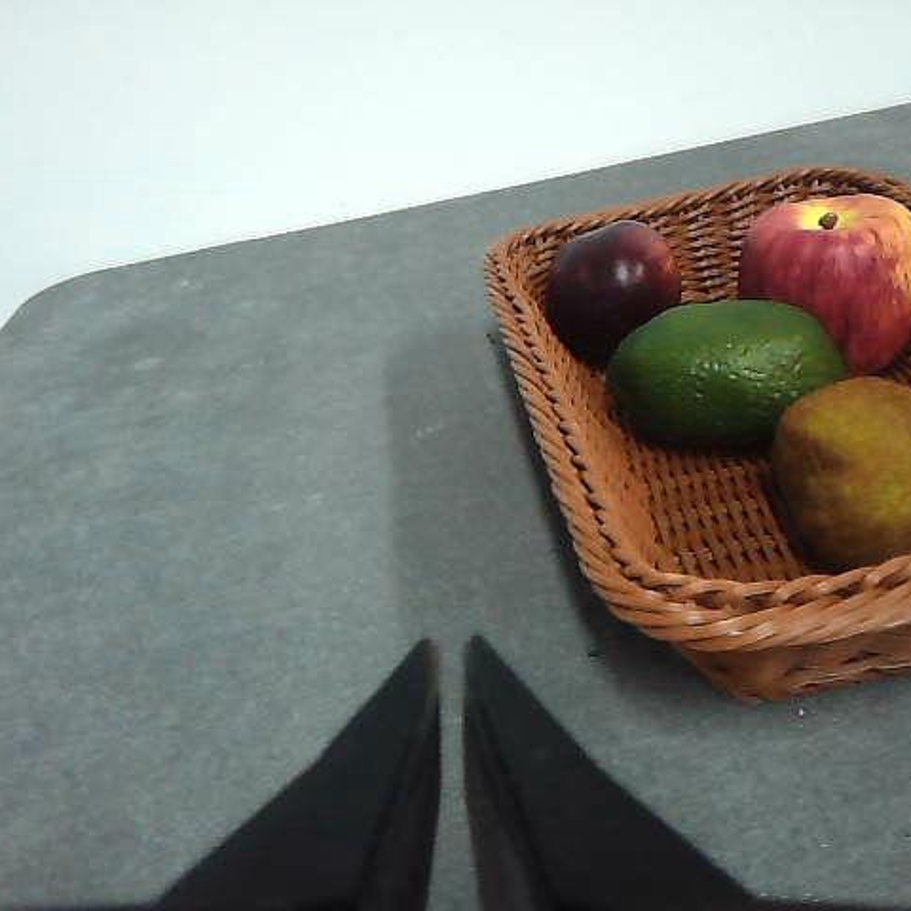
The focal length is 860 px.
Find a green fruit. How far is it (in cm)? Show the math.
Position in the image: (706, 374)
Opposite edges: (608, 384), (843, 363)
Size in the image = sqrt((843 - 608)^2 + (384 - 363)^2) = 236 px
Actual size ≈ 8.4 cm
Depth = focal length * actual size / size in the image = 860 * 8.4 / 236 = 30.6 cm
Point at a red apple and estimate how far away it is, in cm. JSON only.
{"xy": [845, 257], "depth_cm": 32.6}
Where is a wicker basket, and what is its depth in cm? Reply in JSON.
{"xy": [680, 541], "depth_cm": 29.8}
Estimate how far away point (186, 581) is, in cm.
34.4
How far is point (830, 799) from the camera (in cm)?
22.3
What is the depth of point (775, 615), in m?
0.197
